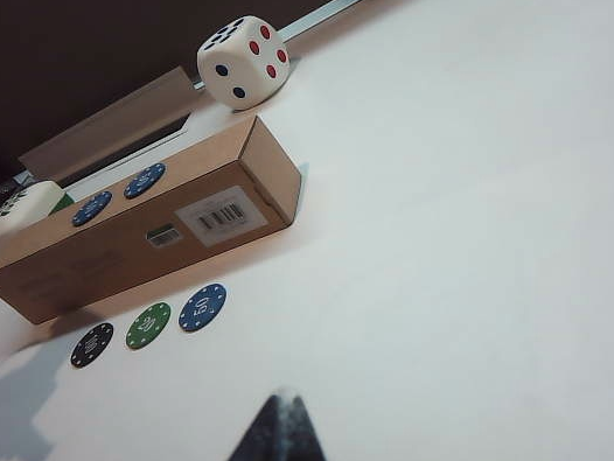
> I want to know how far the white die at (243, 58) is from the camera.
60.2 cm
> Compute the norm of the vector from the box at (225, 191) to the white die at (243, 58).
26.8 cm
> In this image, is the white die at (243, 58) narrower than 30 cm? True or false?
true
